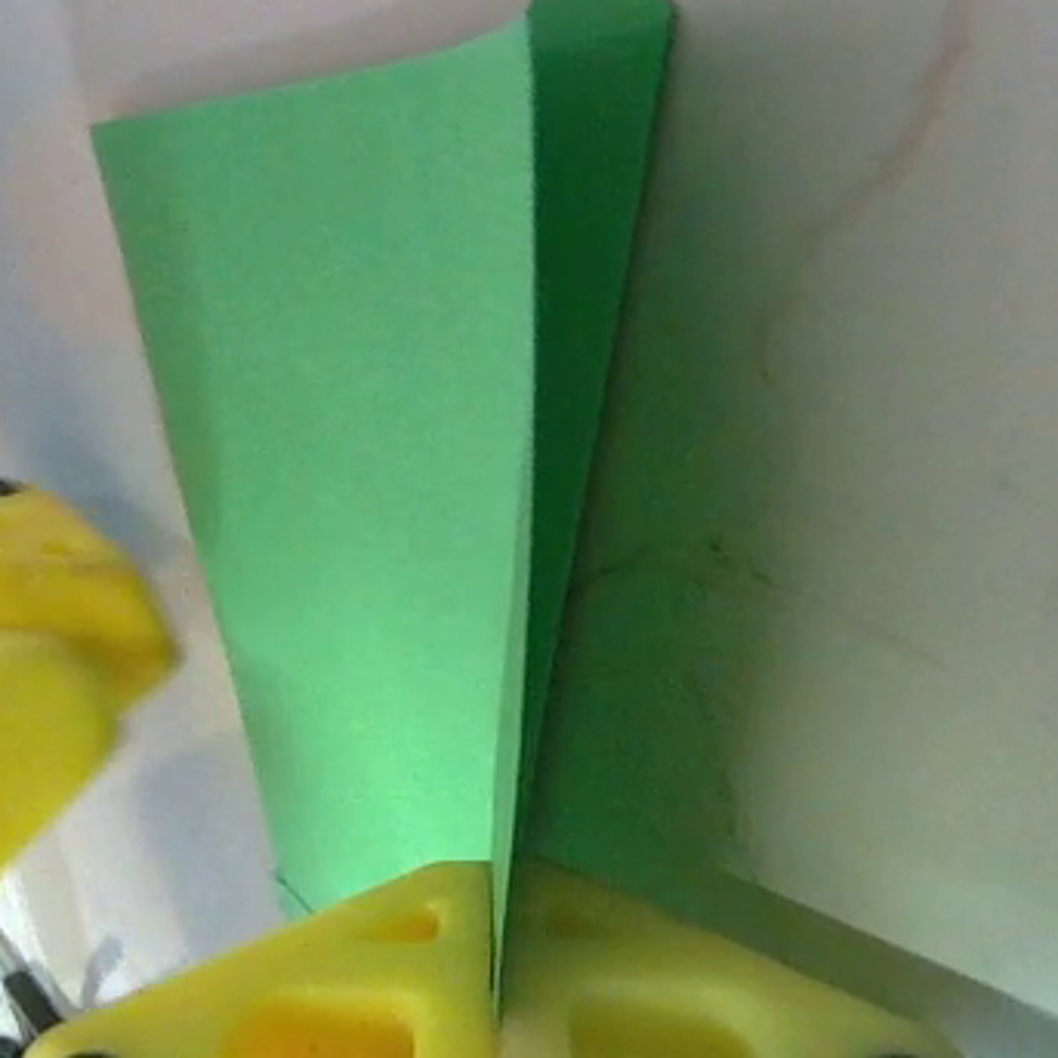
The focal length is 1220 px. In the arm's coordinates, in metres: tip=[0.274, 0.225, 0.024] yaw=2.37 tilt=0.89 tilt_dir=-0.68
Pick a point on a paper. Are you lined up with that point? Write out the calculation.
Paper: pixel (377, 430)
Where the gripper would land if it went straight down: (629, 836)
Error right in the picture ≈ -0.029 m
Error up in the picture ≈ 0.028 m
Picture right, in the arm's axes = (cos(yaw), sin(yaw)) = (cos(2.37), sin(2.37)) = (-0.717, 0.697)
Picture up, in the arm's axes = (-sin(yaw), cos(yaw)) = (-0.697, -0.717)
Move = error right * picture right + error up * picture up = -0.029 * (-0.717, 0.697) + 0.028 * (-0.697, -0.717) = (0.001, -0.040) m
Goal = tip + move = (0.274, 0.225) + (0.001, -0.040) = (0.275, 0.185) m
Distance to move = sqrt(0.001^2 + (-0.040)^2) = 0.040 m
Lined up (within 0.02 m)? 0.040 >= 0.02, so no
